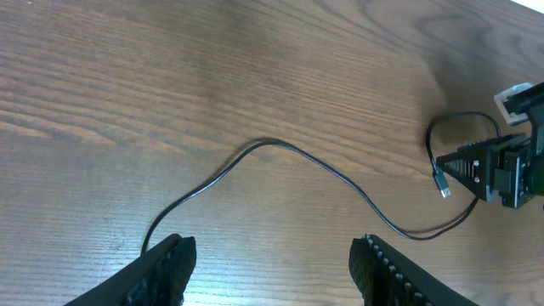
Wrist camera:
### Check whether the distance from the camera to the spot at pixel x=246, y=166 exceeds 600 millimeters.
nope

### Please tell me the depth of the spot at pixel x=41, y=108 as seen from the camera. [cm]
Somewhere near 27.8 centimeters.

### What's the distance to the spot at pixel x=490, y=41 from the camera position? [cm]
Estimated at 49.0 centimeters.

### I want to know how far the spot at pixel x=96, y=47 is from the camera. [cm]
I'd say 29.6 centimeters.

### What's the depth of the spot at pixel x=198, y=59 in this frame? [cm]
The depth is 32.9 centimeters.

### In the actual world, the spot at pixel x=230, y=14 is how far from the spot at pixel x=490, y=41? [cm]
Somewhere around 46.5 centimeters.

